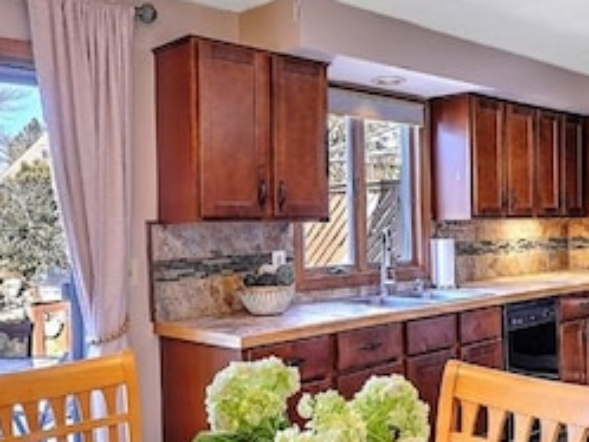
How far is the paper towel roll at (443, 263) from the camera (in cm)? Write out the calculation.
Endpoints: (443, 237), (444, 289)
Actual size ≈ 31.2 cm
Apparent size = sqrt((444 - 443)^2 + (289 - 237)^2) = 52 px
Focal length ≈ 730 px
Depth = focal length * actual size / apparent size = 730 * 31.2 / 52 = 438.0 cm
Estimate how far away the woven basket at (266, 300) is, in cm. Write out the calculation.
Endpoints: (238, 295), (294, 295)
Actual size ≈ 24.9 cm
Apparent size = 294 - 238 = 56 px
Depth = focal length * actual size / apparent size = 730 * 24.9 / 56 = 324.6 cm
